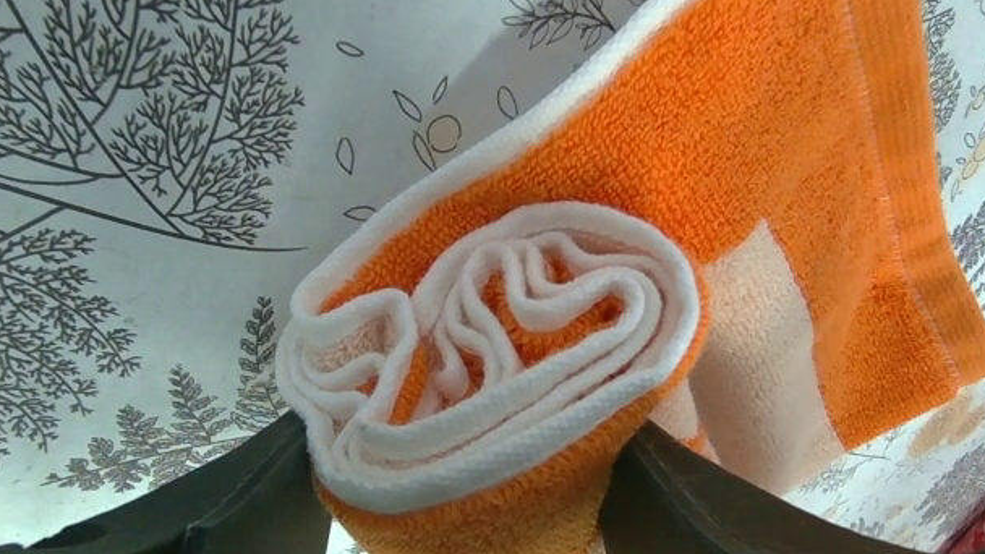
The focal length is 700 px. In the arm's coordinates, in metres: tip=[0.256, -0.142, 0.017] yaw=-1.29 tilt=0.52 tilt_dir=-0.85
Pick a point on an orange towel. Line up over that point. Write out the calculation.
Orange towel: at (673, 251)
Going straight down, the gripper lands at: (465, 405)
Offset right in the image ~ 0.033 m
Offset up in the image ~ 0.041 m
Image right, in the arm's axes = (cos(yaw), sin(yaw)) = (cos(-1.29), sin(-1.29)) = (0.277, -0.961)
Image up, in the arm's axes = (-sin(yaw), cos(yaw)) = (0.961, 0.277)
Move = offset right * image right + offset up * image up = 0.033 * (0.277, -0.961) + 0.041 * (0.961, 0.277) = (0.049, -0.020) m
New position = tip + move = (0.256, -0.142) + (0.049, -0.020) = (0.305, -0.162) m
Distance to move = sqrt(0.049**2 + (-0.020)**2) = 0.053 m
Already lined up (within 0.02 m)? 0.053 >= 0.02, so no
